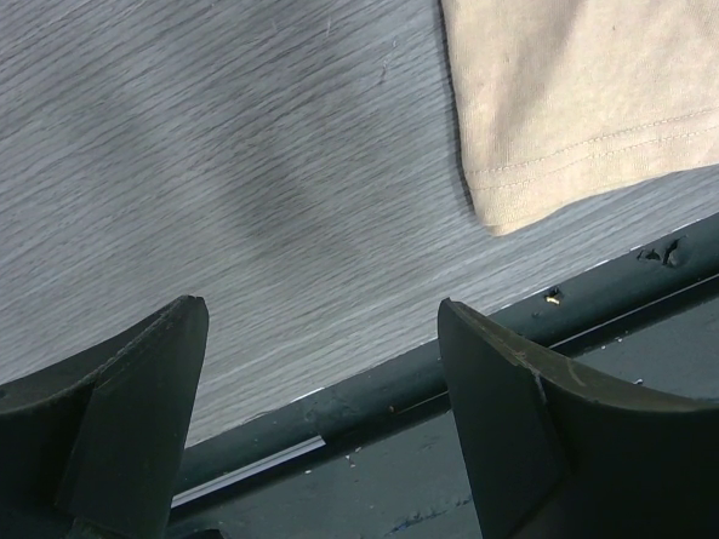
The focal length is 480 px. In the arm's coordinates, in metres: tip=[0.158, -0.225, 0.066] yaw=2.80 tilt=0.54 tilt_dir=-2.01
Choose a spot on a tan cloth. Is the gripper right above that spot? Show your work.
Tan cloth: pixel (586, 59)
Going straight down, the gripper lands at: (315, 251)
Error right in the picture ≈ 0.096 m
Error up in the picture ≈ 0.076 m
Picture right, in the arm's axes = (cos(yaw), sin(yaw)) = (cos(2.80), sin(2.80)) = (-0.942, 0.335)
Picture up, in the arm's axes = (-sin(yaw), cos(yaw)) = (-0.335, -0.942)
Move = error right · picture right + error up · picture up = 0.096 · (-0.942, 0.335) + 0.076 · (-0.335, -0.942) = (-0.116, -0.039) m
Target = tip + move = (0.158, -0.225) + (-0.116, -0.039) = (0.042, -0.264) m
Length of the move = √((-0.116)² + (-0.039)²) = 0.122 m
Lined up (within 0.02 m)? 0.122 ≥ 0.02, so no
